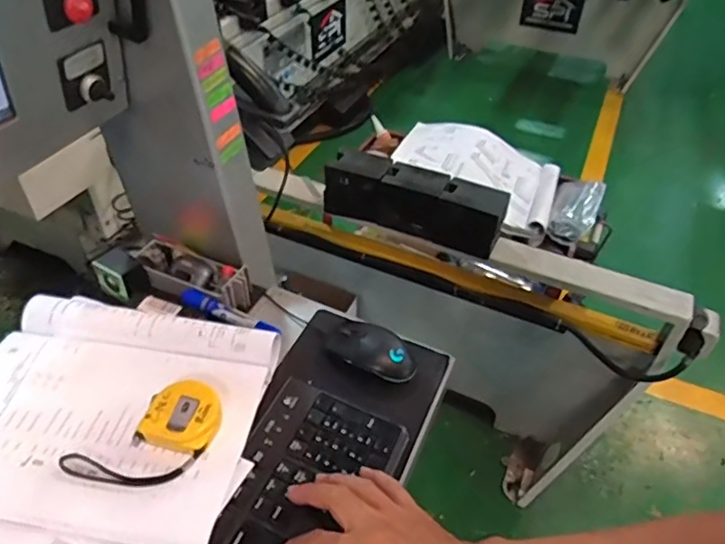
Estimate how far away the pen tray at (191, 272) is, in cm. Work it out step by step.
Edge pixels: (129, 252), (252, 291)
Real size ≈ 17.3 cm
Size in pixels = sqrt((252 - 129)^2 + (291 - 252)^2) = 129 px
Focal length ≈ 570 px
Distance = focal length * real size / size in pixels = 570 * 17.3 / 129 = 76.4 cm
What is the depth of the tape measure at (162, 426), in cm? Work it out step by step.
Edge pixels: (72, 477), (210, 385)
Real size ≈ 15.9 cm
Size in pixels = sqrt((210 - 72)^2 + (477 - 385)^2) = 166 px
Distance = focal length * real size / size in pixels = 570 * 15.9 / 166 = 54.6 cm
